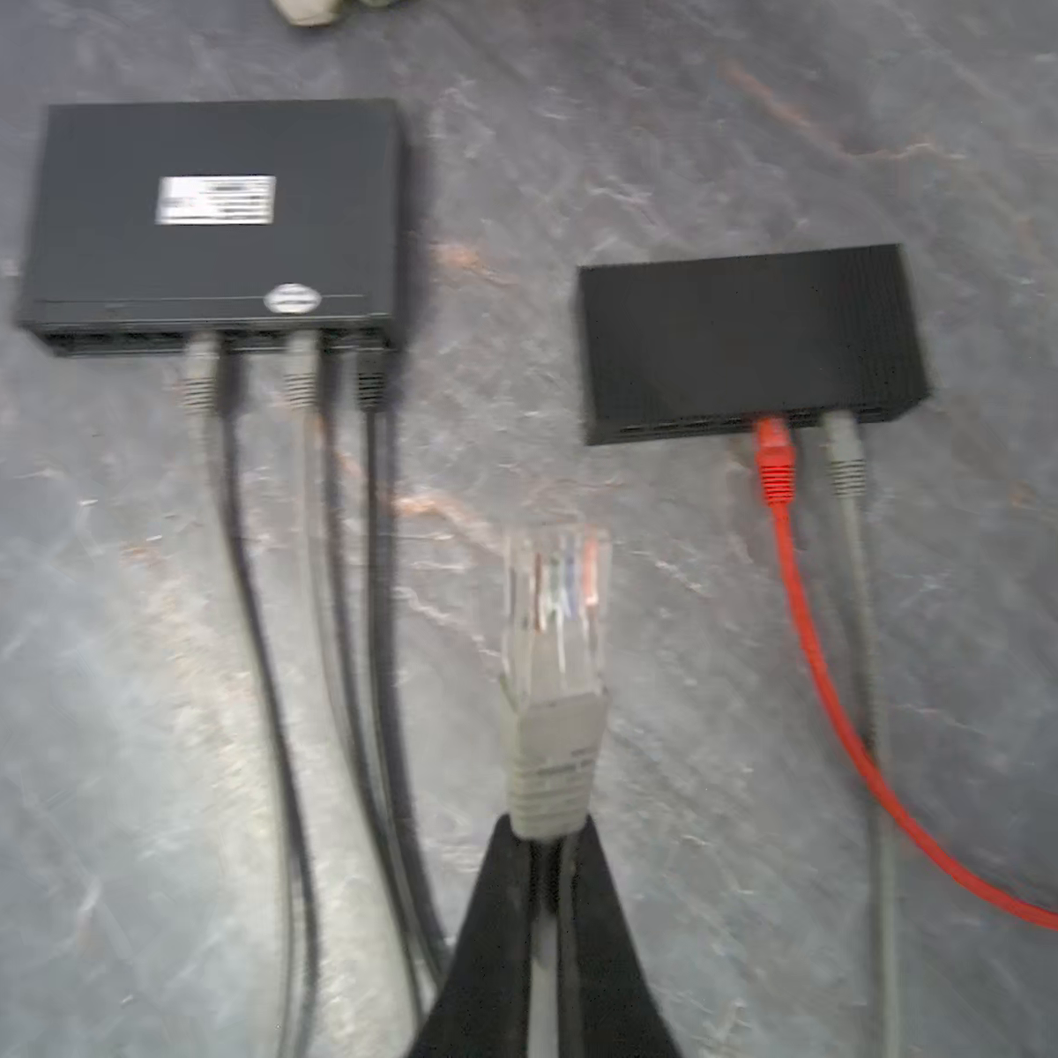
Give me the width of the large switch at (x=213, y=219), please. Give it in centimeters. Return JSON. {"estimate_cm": 10}
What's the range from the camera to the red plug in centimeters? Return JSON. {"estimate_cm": 25}
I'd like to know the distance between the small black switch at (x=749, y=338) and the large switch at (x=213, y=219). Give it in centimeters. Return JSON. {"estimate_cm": 23}
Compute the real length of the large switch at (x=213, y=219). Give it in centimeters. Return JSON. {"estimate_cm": 16}
